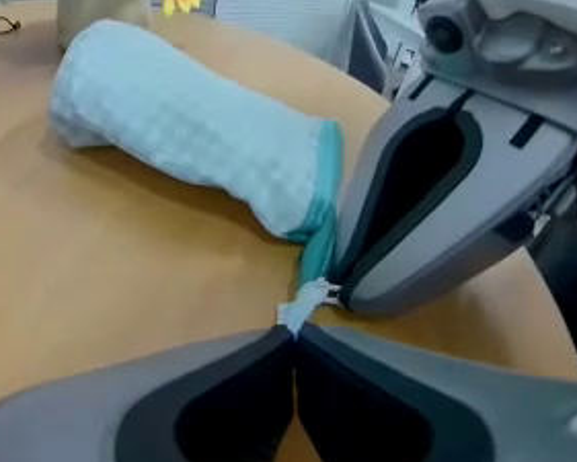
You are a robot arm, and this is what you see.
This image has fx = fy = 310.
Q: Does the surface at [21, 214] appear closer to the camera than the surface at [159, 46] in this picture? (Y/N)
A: Y.
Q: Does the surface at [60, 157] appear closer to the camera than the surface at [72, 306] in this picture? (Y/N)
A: N.
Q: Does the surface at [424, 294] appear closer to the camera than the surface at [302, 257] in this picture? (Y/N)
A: Y.
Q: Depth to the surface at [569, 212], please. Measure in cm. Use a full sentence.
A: The surface at [569, 212] lies at roughly 11.9 centimetres from the camera.
